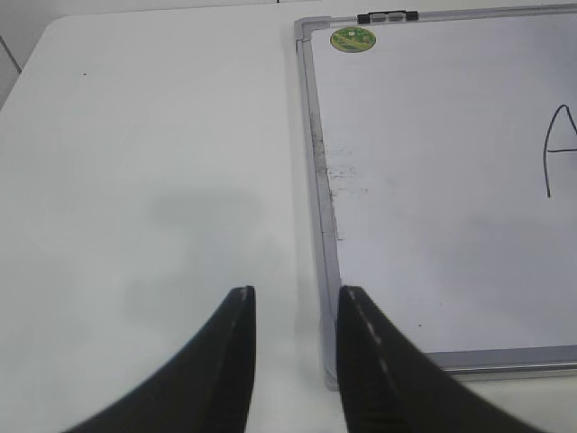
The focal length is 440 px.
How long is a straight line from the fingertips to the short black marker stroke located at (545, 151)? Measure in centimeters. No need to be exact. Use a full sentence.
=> The short black marker stroke located at (545, 151) is located 39cm from the end effector's fingertips.
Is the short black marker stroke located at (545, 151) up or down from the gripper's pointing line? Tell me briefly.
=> Shift down.
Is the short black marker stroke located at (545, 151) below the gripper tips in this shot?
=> No.
